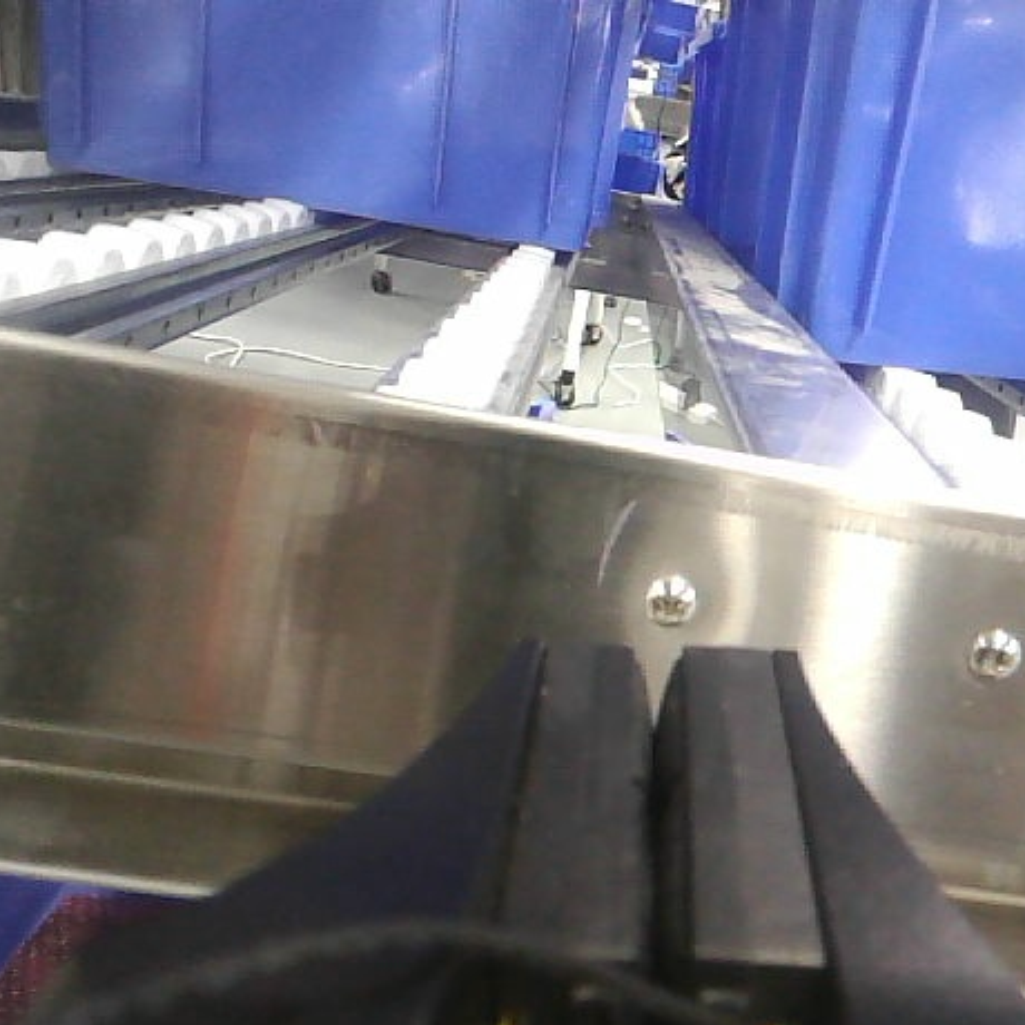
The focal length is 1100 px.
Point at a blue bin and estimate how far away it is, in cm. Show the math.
Pixel: (464, 116)
Endpoints: (47, 124), (618, 124)
Size in the image = 618 - 47 = 571 px
Actual size ≈ 33.1 cm
Depth = focal length * actual size / size in the image = 1100 * 33.1 / 571 = 63.8 cm
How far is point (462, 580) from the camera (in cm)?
17.5
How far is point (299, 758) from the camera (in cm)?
20.4
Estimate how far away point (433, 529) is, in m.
0.18
